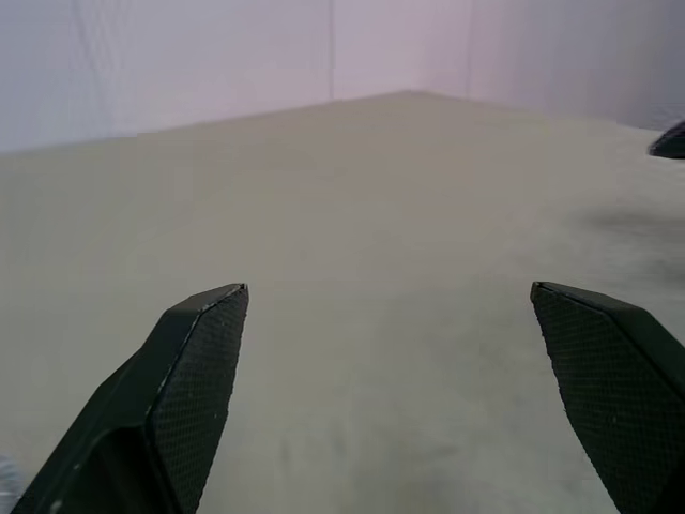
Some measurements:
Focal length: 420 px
Input: How far away does the spot at <608, 248> sit from the point where this was shot?
A. 11.5 inches
B. 46.3 inches
C. 23.1 inches
D. 92.7 inches
Output: A
Input: Compare the depth of the spot at <421, 477> and the spot at <229, 323>. Which is farther?
A. the spot at <421, 477>
B. the spot at <229, 323>
Output: A
Input: In three-dimensional space, how far apart are the spot at <229, 323> and the spot at <232, 364>?
Output: 0.4 inches.
Input: How far does the spot at <498, 458> lie from the point of view of this shot?
A. 2.8 inches
B. 13.0 inches
C. 6.0 inches
D. 27.9 inches
Output: C
